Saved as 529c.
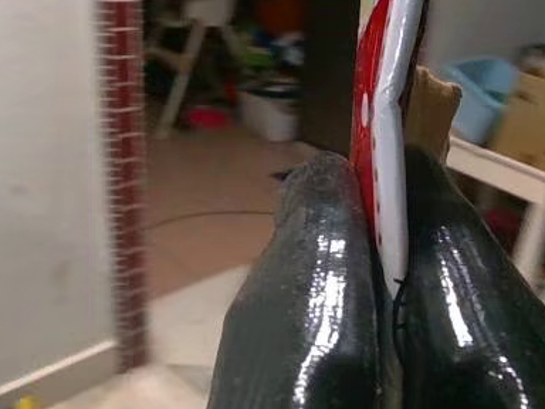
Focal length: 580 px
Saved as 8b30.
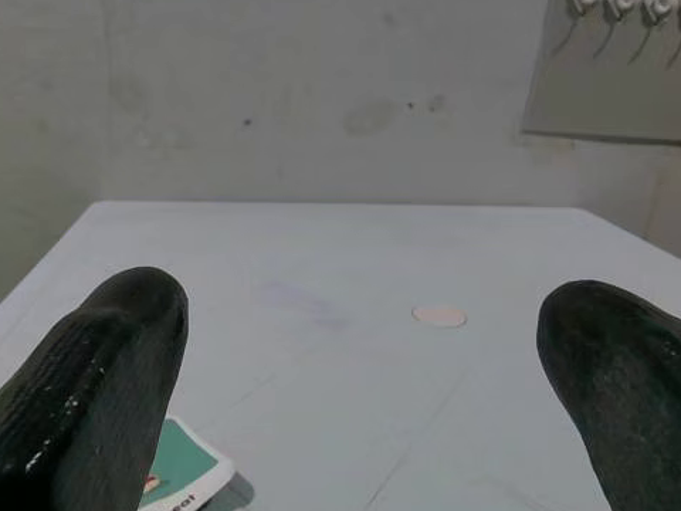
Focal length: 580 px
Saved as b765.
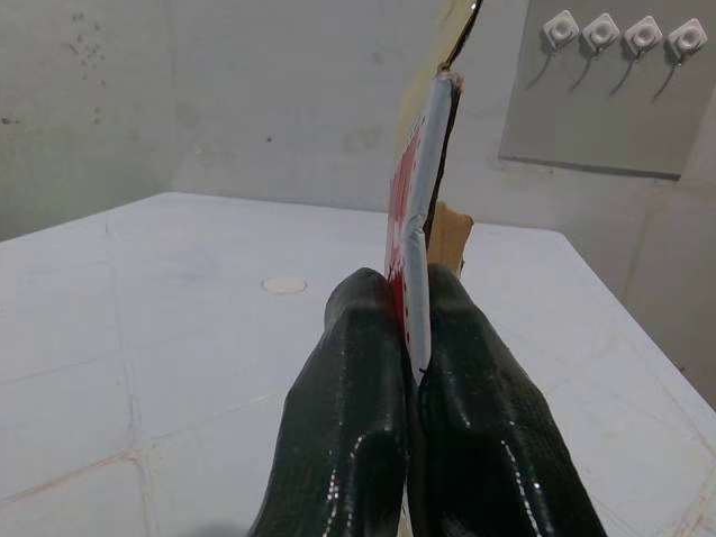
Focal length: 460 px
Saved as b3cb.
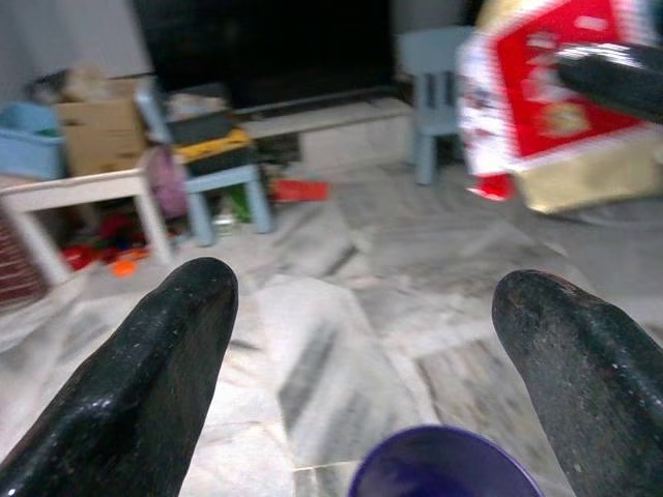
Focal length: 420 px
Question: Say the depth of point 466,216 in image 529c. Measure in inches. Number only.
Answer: 2.6

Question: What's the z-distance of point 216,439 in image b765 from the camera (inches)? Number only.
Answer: 10.6

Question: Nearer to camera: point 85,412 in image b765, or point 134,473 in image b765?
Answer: point 134,473 in image b765

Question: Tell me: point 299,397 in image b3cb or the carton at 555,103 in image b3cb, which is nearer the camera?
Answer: carton at 555,103 in image b3cb

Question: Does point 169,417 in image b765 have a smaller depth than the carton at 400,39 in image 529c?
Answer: No

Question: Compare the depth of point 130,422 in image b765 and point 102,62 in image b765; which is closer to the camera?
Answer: point 130,422 in image b765

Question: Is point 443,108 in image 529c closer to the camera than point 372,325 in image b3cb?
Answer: Yes

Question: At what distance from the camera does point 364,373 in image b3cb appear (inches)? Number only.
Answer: 44.4

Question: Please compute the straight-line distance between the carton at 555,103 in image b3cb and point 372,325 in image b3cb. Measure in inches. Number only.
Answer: 42.0

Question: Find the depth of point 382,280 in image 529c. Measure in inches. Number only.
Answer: 2.6

